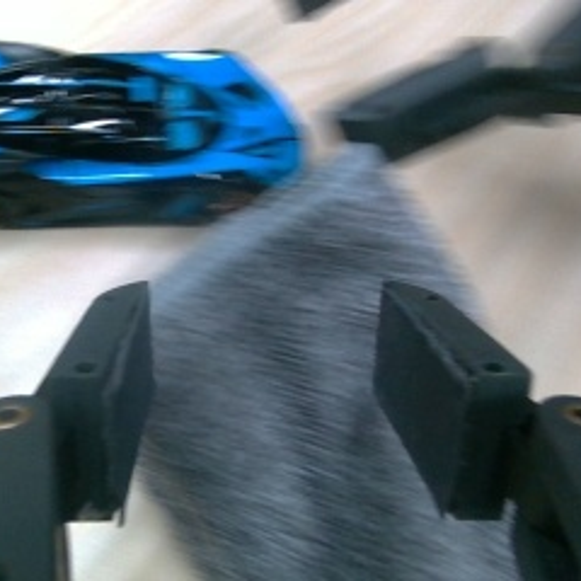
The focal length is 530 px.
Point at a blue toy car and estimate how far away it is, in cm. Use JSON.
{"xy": [27, 136], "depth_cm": 16.3}
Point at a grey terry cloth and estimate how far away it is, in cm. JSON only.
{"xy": [282, 478], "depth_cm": 12.1}
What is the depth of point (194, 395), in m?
0.112
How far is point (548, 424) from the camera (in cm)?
6.3
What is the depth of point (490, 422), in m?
0.068
